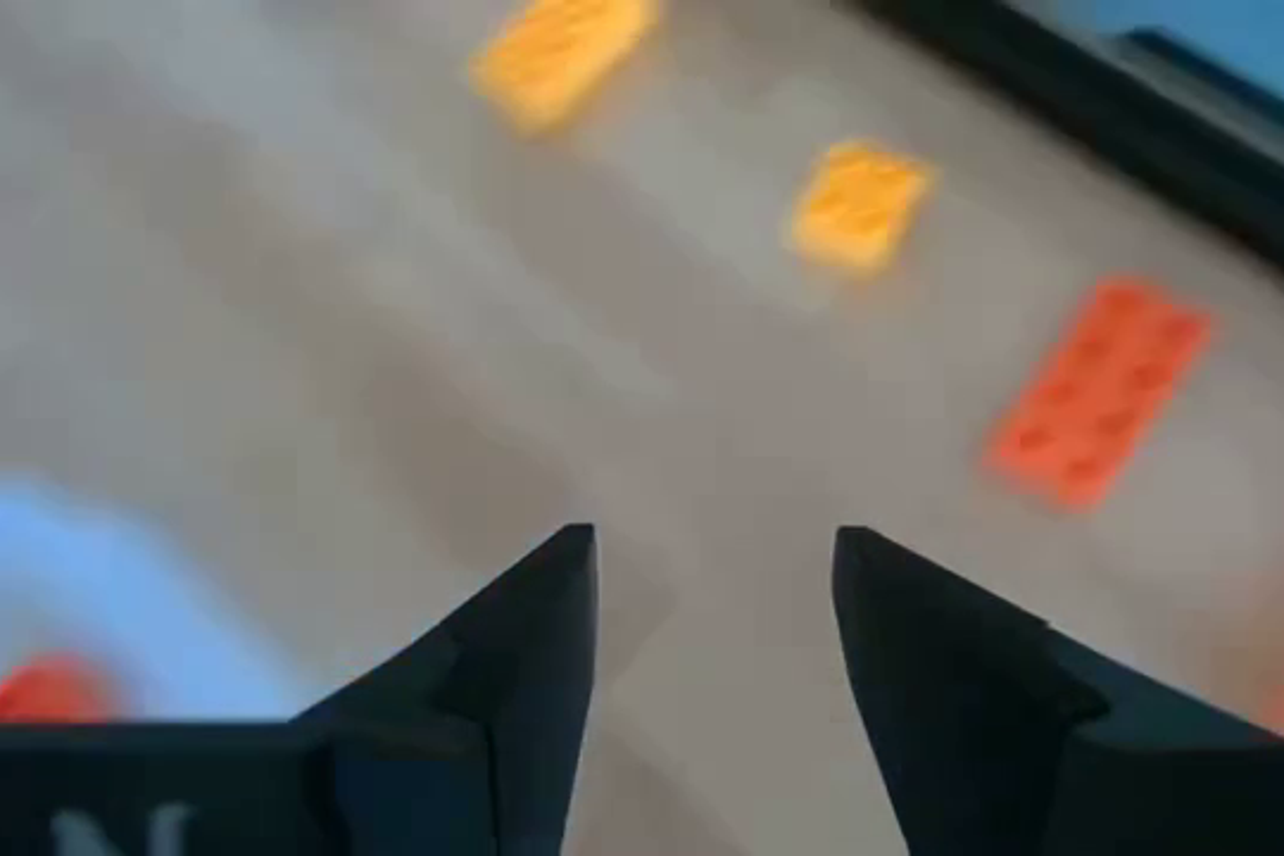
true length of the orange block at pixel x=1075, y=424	0.074 m.
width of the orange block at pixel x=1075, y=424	0.036 m.
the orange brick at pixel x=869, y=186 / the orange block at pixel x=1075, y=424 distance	0.101 m.
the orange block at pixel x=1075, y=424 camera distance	0.244 m.
